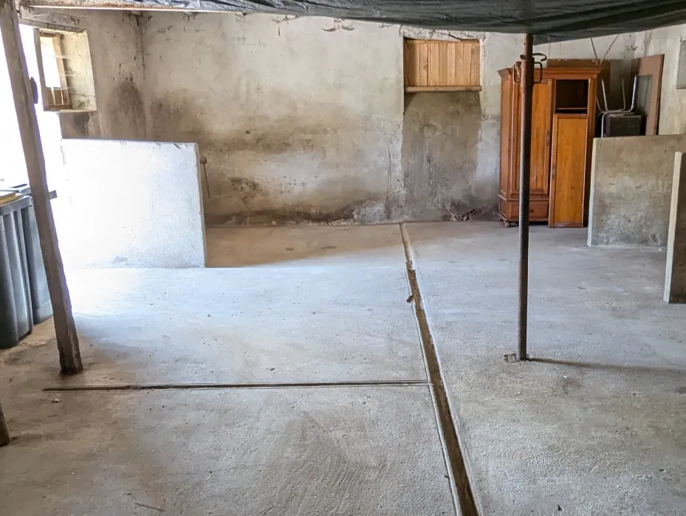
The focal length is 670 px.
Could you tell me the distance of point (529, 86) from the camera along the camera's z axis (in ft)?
11.6

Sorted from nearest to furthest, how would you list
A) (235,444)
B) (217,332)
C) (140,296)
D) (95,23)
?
(235,444) → (217,332) → (140,296) → (95,23)

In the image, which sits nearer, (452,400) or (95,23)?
(452,400)

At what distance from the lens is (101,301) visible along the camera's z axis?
17.0ft

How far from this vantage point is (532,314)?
172 inches

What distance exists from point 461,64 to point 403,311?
13.9 feet

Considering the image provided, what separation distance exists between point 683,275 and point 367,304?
2.25 meters

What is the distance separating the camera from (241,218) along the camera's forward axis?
26.9ft

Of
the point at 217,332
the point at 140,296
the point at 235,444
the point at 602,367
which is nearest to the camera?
the point at 235,444

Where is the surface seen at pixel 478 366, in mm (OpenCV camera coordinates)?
(753, 594, 3545)

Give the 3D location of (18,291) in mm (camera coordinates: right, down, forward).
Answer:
(-1943, 217, 4421)

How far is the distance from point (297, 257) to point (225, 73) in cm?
267

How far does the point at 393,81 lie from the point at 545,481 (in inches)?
237

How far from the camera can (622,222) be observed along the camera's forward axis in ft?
20.2

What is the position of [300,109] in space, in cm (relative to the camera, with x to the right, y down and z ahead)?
(-42, -170, 790)

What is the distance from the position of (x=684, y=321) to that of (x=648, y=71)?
3741mm

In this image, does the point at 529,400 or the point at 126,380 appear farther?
the point at 126,380

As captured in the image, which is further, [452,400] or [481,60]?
[481,60]

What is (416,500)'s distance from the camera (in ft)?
7.88

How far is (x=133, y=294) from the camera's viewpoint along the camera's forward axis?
534 centimetres

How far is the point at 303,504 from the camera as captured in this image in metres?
2.45

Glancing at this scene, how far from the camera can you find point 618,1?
115 inches

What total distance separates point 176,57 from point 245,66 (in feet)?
2.43
